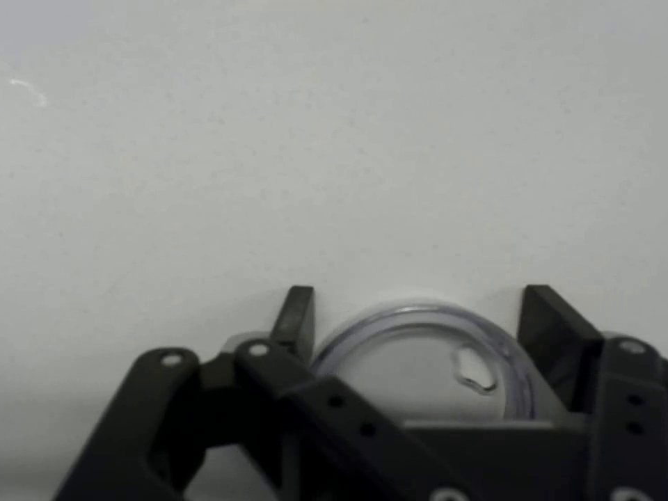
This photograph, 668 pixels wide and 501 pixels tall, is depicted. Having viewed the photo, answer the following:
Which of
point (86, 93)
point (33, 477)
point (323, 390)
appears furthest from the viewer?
point (33, 477)

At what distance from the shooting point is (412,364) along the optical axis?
0.167 meters

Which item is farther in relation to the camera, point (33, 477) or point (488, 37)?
point (33, 477)

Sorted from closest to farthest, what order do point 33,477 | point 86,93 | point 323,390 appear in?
point 323,390, point 86,93, point 33,477

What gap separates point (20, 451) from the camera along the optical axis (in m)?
0.166

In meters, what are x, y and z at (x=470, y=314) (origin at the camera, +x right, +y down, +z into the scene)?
(0.043, 0.020, 0.164)

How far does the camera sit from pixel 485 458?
88 millimetres

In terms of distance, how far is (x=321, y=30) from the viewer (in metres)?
0.143

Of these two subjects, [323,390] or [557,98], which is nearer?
[323,390]

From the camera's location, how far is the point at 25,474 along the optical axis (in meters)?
0.168

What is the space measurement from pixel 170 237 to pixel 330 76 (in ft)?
0.221

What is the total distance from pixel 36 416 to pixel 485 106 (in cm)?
17.1

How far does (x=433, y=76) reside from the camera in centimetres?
14.8

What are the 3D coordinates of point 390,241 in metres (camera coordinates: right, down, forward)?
(0.017, -0.003, 0.158)

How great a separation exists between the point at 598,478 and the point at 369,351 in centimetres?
9.5

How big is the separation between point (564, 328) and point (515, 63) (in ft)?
0.254

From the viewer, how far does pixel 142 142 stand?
0.147 metres

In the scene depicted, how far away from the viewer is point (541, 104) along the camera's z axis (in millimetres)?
151

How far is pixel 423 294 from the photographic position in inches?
6.39

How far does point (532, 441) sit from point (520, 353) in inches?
3.04

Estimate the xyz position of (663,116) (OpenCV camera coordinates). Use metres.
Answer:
(0.097, -0.040, 0.154)

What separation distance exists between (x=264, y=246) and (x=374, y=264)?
3.4 centimetres
